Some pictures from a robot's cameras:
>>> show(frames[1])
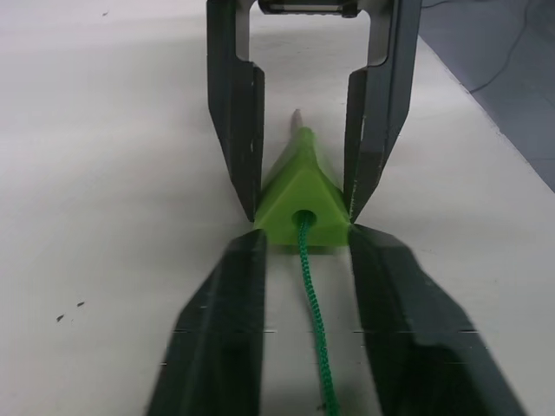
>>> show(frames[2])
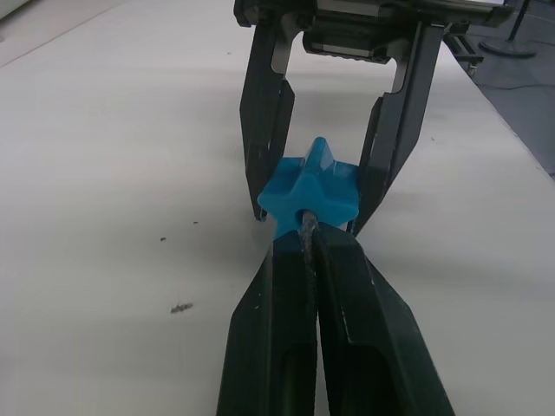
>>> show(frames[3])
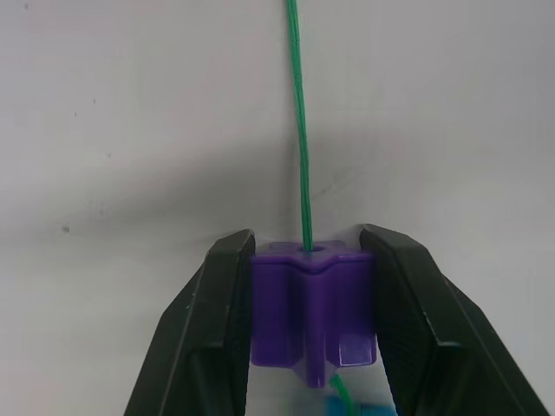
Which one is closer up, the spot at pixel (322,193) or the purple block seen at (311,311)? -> The purple block seen at (311,311) is nearer.
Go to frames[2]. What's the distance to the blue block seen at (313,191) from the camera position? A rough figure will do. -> Estimated at 11 cm.
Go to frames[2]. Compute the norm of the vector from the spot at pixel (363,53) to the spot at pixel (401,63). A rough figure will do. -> It's about 2 cm.
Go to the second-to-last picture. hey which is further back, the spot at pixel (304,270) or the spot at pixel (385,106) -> the spot at pixel (385,106)
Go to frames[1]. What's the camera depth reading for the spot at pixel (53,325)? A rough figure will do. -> It's about 10 cm away.
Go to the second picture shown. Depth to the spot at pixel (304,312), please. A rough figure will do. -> That's 6 cm.
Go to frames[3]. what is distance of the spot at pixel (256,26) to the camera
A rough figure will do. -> Estimated at 9 cm.
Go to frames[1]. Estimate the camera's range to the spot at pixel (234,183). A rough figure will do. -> Estimated at 11 cm.
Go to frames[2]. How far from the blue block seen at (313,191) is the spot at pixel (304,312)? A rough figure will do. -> Straight line: 5 cm.
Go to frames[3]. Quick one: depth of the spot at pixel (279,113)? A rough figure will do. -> I'd estimate 10 cm.
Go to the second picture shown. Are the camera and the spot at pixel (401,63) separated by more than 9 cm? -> yep
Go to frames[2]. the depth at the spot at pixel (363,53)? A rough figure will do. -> Looks like 14 cm.
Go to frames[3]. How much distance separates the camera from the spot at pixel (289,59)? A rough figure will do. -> 9 cm or so.
